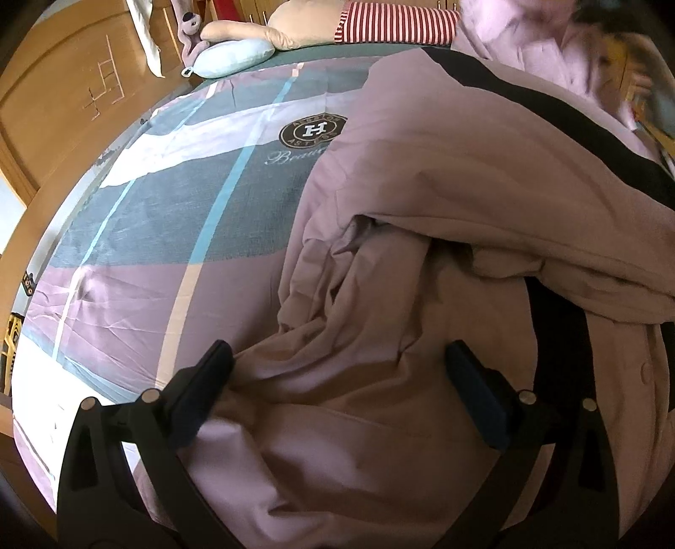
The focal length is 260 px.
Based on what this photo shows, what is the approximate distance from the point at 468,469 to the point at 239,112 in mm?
453

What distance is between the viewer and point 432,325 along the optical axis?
105 millimetres

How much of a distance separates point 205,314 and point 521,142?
20.6 cm

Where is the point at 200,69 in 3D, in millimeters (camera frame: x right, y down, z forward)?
(-392, -571, 496)

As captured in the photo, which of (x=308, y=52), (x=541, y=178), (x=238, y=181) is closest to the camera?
(x=541, y=178)

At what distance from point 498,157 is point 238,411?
0.548ft

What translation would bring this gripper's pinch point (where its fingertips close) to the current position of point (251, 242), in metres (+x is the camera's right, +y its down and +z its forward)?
(-0.061, -0.054, 0.045)

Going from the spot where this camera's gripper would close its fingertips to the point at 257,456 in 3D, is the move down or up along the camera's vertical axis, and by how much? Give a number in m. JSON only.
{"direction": "down", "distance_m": 0.044}

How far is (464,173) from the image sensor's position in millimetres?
96

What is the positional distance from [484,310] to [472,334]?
14 mm

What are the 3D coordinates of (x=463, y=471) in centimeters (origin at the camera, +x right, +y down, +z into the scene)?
(5.1, 8.3, 7.2)

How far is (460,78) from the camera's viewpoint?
130 mm

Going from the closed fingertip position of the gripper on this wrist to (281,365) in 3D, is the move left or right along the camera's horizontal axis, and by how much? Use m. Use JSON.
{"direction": "left", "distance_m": 0.022}

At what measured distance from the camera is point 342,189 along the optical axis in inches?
4.47

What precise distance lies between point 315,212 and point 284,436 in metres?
0.10

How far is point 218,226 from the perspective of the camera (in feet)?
0.62

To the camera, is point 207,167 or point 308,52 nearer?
point 207,167

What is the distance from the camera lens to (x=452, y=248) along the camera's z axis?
4.70 inches

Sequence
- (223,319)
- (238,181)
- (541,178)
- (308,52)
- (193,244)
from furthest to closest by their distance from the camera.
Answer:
(308,52), (238,181), (193,244), (223,319), (541,178)

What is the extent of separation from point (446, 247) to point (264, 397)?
0.11 metres

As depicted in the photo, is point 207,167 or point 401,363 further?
point 207,167

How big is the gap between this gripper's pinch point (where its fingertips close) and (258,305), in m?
0.05

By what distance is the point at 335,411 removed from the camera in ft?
0.30

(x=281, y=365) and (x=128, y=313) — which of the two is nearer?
(x=281, y=365)

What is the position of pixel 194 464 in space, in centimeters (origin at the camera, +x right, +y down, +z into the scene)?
(-6.7, 9.1, 8.1)

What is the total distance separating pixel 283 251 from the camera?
0.17 metres

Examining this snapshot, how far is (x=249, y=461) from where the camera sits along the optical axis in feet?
0.27
